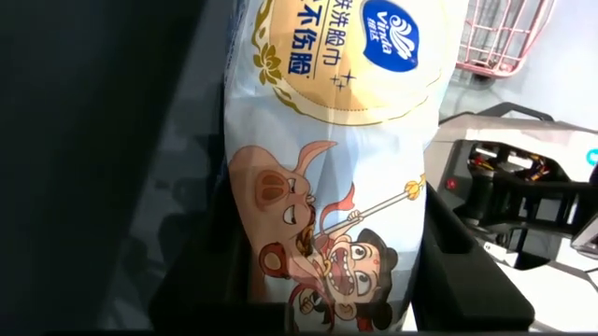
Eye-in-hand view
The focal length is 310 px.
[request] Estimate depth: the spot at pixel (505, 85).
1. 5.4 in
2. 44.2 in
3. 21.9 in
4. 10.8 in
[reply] 2
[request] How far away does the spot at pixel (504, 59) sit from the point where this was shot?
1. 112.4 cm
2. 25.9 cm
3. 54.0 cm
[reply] 1
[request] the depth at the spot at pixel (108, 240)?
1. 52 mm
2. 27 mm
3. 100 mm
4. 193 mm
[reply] 4
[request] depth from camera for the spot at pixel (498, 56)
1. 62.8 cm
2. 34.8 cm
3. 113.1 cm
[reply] 3
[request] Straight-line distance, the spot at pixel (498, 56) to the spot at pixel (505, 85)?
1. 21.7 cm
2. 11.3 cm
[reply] 2
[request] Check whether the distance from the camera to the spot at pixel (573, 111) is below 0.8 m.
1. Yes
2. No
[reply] 2
